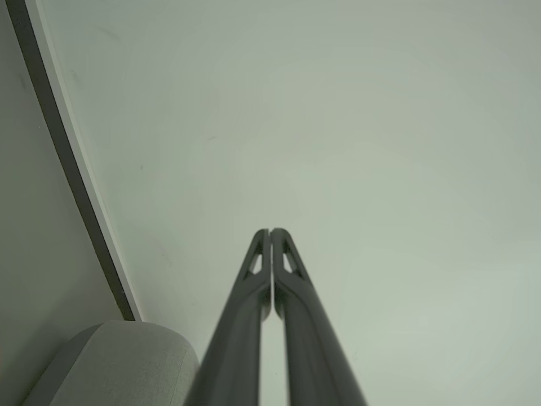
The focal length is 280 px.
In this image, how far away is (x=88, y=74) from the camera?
56.8cm

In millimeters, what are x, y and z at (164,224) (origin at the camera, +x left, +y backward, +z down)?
(290, -748, 60)

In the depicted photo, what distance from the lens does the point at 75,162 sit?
65.2 centimetres

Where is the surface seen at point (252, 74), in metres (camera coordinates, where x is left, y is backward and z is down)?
(0.037, -0.569, -0.262)

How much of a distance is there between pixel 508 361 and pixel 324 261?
0.924 meters

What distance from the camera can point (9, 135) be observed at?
524mm

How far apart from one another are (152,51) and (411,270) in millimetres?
870

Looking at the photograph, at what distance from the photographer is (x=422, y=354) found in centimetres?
101.3

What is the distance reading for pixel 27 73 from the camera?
1.835 ft

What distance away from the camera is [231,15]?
520 millimetres

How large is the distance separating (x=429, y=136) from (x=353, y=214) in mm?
249

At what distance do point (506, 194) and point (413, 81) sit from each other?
1.292 feet

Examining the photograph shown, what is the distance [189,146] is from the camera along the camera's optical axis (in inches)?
25.25

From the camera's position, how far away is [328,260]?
802 millimetres

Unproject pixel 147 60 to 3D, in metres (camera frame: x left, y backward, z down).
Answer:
(0.249, -0.556, -0.288)

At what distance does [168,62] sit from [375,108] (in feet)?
1.438

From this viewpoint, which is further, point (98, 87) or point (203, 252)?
point (203, 252)

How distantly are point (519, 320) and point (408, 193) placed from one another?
2.291 ft

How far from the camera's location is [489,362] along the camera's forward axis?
102.9 centimetres

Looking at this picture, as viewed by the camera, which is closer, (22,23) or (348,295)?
(22,23)

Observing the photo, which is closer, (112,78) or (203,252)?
(112,78)
